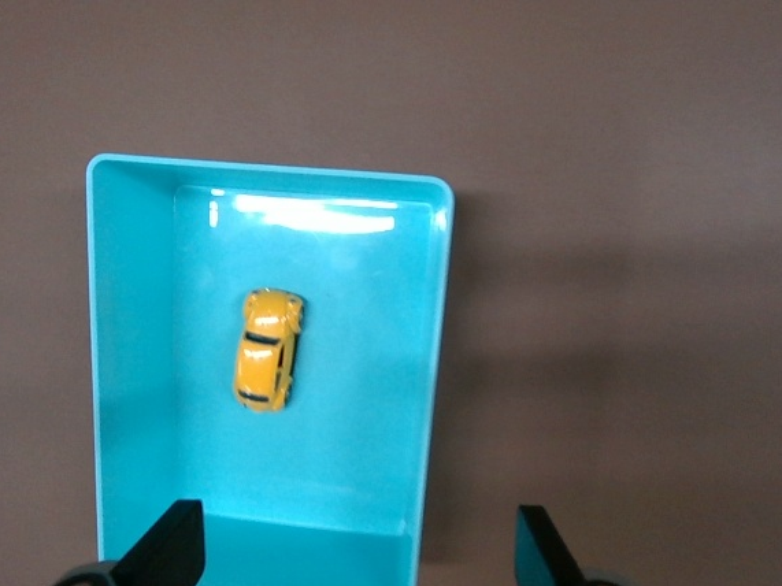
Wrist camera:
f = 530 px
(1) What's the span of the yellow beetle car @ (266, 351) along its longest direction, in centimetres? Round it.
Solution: 10 centimetres.
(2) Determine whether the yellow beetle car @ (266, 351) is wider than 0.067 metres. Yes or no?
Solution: No.
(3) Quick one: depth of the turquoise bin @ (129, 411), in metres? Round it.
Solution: 0.40 metres.
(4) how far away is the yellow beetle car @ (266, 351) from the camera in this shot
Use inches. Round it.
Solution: 17 inches.
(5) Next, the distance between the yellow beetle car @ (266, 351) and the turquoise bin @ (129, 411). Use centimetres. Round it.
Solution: 11 centimetres.
